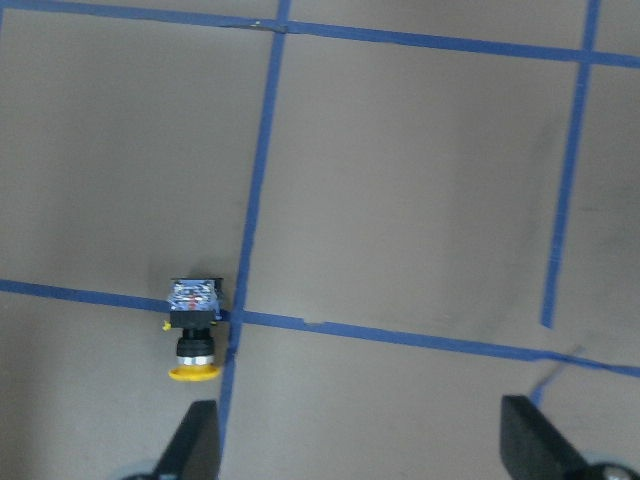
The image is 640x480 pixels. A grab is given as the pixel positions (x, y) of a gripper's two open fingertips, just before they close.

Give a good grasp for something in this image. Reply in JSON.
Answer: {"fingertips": [[167, 324], [236, 324]]}

